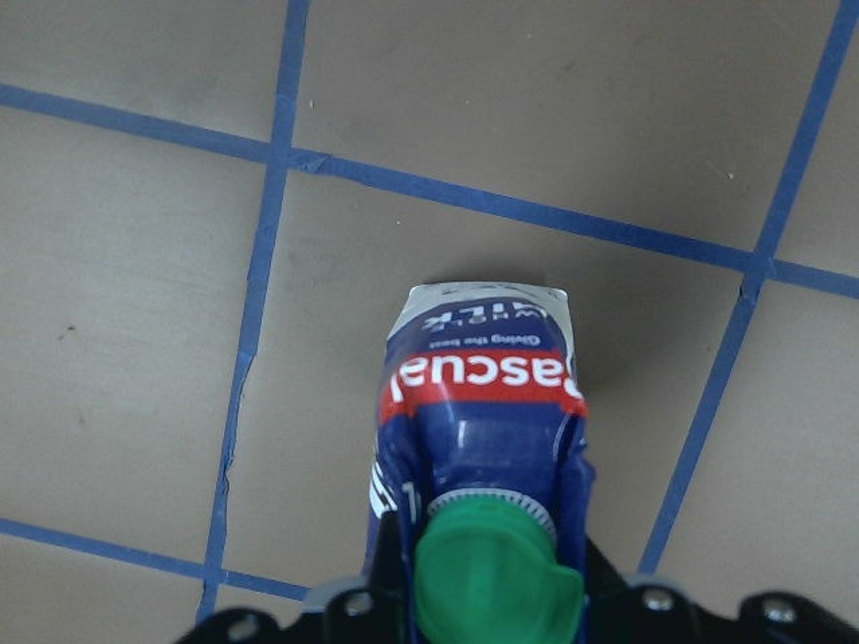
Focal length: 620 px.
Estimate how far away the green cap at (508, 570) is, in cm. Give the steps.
Real size ≈ 3.4 cm
Endpoints: (415, 570), (572, 570)
Apparent size = 572 - 415 = 157 px
Distance from the camera = focal length × real size / apparent size = 620 × 3.4 / 157 = 13.4 cm
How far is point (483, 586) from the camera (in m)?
0.131
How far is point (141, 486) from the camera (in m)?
0.345
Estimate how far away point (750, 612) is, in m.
0.103
